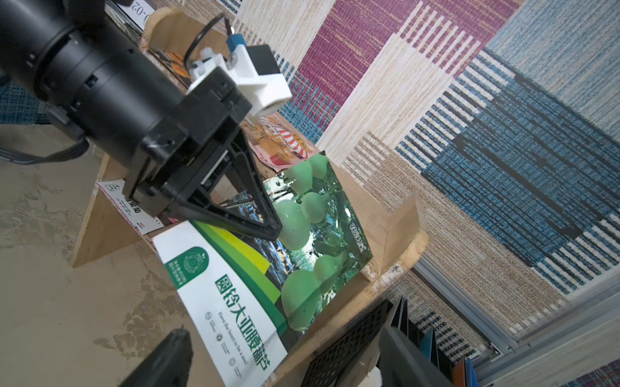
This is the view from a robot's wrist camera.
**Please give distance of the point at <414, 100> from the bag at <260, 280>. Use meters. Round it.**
They're about 0.48 meters apart.

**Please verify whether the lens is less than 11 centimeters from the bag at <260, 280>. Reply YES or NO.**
NO

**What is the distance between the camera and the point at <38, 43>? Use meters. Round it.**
Roughly 0.11 meters from the viewpoint.

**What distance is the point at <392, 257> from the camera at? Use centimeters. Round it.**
It's about 28 centimeters away.

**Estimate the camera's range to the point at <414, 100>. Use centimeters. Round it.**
Looks like 54 centimeters.

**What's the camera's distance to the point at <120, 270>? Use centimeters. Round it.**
That's 52 centimeters.

